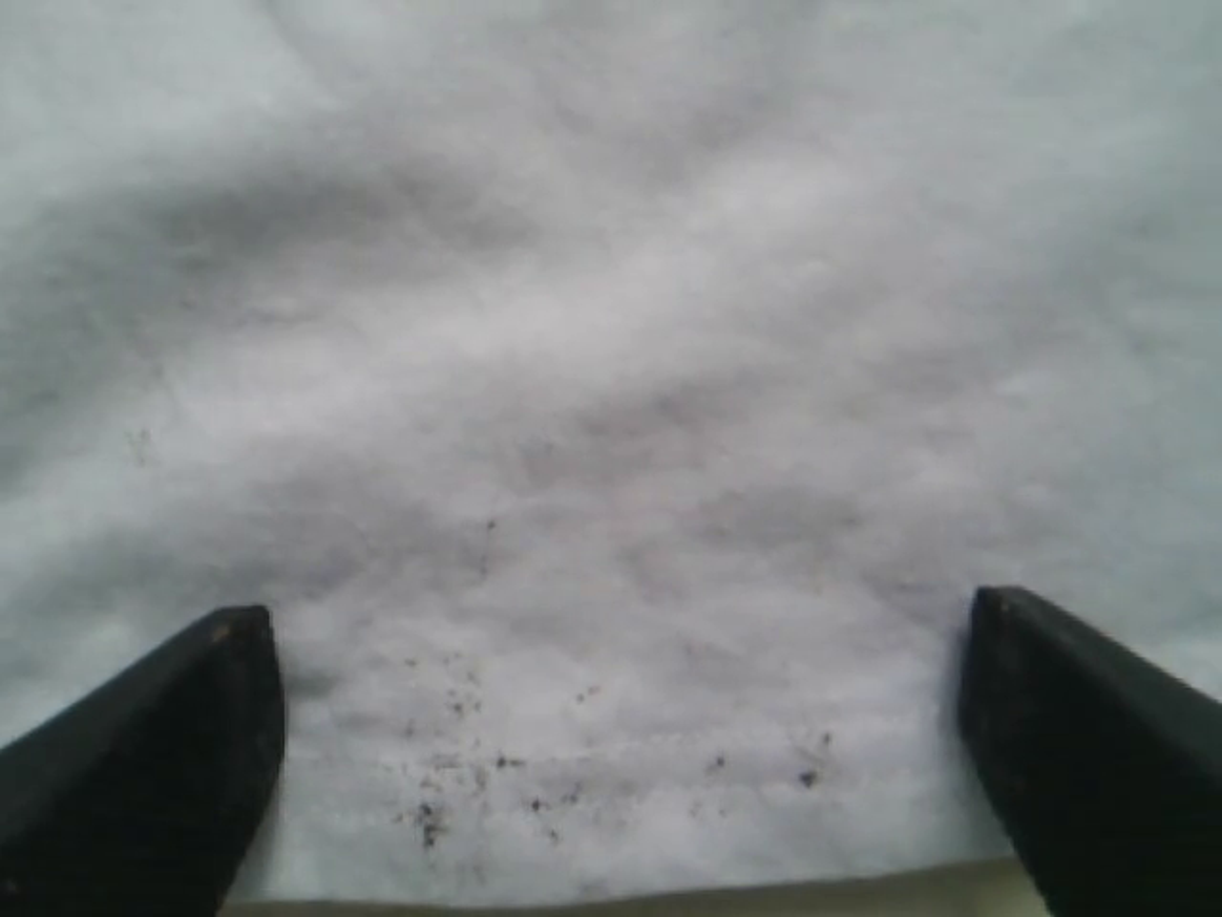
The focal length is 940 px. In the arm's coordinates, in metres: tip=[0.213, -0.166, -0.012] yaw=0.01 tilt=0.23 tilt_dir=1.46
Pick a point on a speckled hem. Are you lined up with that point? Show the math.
Speckled hem: at (573, 786)
Spot straight below the gripper: (619, 654)
Offset right in the picture: about -0.006 m
Offset up in the picture: about -0.018 m
Picture right, in the arm's axes = (cos(yaw), sin(yaw)) = (cos(0.01), sin(0.01)) = (1.000, 0.010)
Picture up, in the arm's axes = (-sin(yaw), cos(yaw)) = (-0.010, 1.000)
Move = offset right * picture right + offset up * picture up = -0.006 * (1.000, 0.010) + (-0.018) * (-0.010, 1.000) = (-0.006, -0.018) m
New position = tip + move = (0.213, -0.166) + (-0.006, -0.018) = (0.207, -0.184) m
Length of the move = sqrt((-0.006)^2 + (-0.018)^2) = 0.019 m
Lined up (within 0.02 m)? 0.019 < 0.02, so yes
